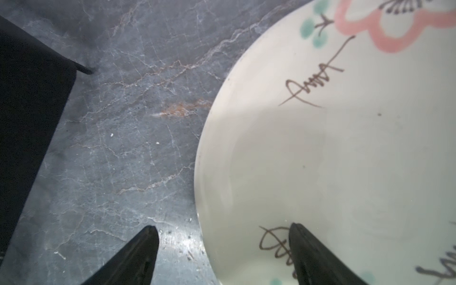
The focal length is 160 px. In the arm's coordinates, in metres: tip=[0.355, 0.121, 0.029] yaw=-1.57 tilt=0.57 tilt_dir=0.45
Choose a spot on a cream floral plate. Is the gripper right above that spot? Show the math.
Cream floral plate: at (326, 149)
Spot straight below the gripper: (228, 218)
Offset right in the picture ≈ 0.062 m
Offset up in the picture ≈ 0.046 m
Picture right, in the arm's axes = (cos(yaw), sin(yaw)) = (cos(-1.57), sin(-1.57)) = (0.001, -1.000)
Picture up, in the arm's axes = (-sin(yaw), cos(yaw)) = (1.000, 0.001)
Move = offset right · picture right + offset up · picture up = 0.062 · (0.001, -1.000) + 0.046 · (1.000, 0.001) = (0.046, -0.062) m
Goal = tip + move = (0.355, 0.121) + (0.046, -0.062) = (0.401, 0.059) m
Length of the move = √(0.046² + (-0.062)²) = 0.077 m
Lined up (within 0.02 m)? 0.077 ≥ 0.02, so no
